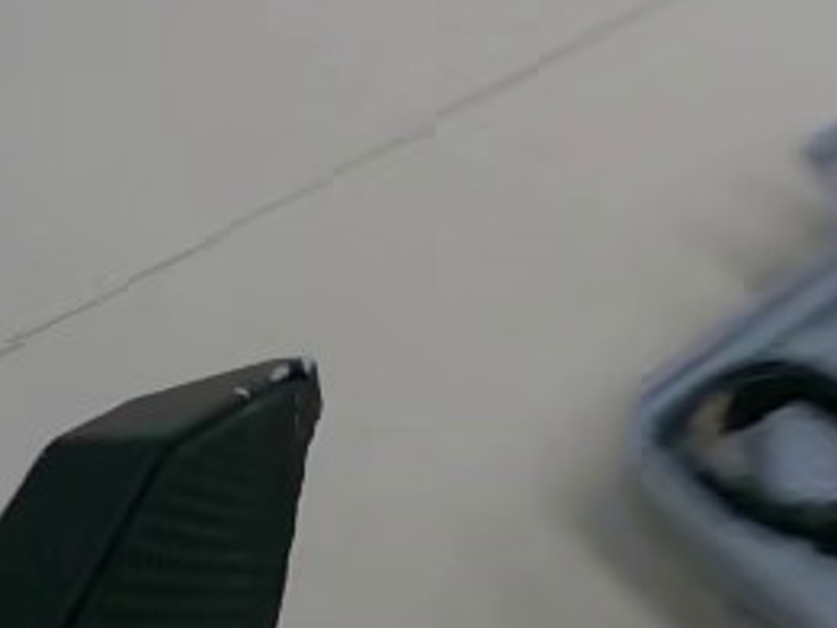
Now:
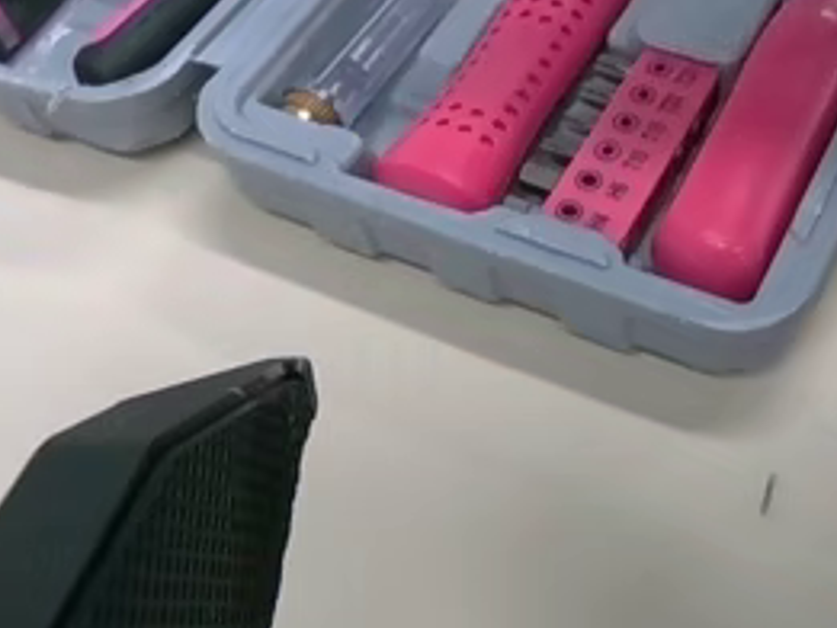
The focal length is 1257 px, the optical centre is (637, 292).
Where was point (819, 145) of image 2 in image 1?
out of view
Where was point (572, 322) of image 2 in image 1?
out of view
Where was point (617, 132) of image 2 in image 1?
out of view
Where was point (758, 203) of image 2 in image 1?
out of view
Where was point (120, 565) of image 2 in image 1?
on the gripper
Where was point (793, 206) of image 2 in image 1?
out of view
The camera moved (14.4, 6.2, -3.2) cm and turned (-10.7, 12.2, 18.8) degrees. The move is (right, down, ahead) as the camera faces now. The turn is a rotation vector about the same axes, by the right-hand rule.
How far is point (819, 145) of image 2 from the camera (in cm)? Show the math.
Match in image 1: out of view, so can't triangulate
Depth ≈ 23.1 cm
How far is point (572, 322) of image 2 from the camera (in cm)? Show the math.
Match in image 1: out of view, so can't triangulate
Depth ≈ 22.0 cm
